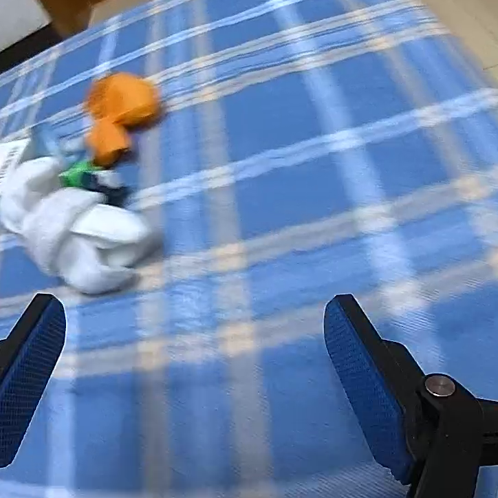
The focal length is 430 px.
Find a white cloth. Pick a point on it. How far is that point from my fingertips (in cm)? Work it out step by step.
Where the fingertips would meet: at (202, 305), depth ≈ 12.9 cm
White cloth: at (83, 240), depth ≈ 19.3 cm
Ahead = object depth − fingertip depth = 19.3 − 12.9 = 6.4 cm
Right of the fingertips ≈ -5.5 cm
Down from the fingertips ≈ -1.2 cm
Straight-line distance = √(ahead² + right² + down²) = √(6.4² + (-5.5)² + (-1.2)²) = 8.5 cm
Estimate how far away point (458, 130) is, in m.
0.178
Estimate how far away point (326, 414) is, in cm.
13.1
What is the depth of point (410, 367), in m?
0.078
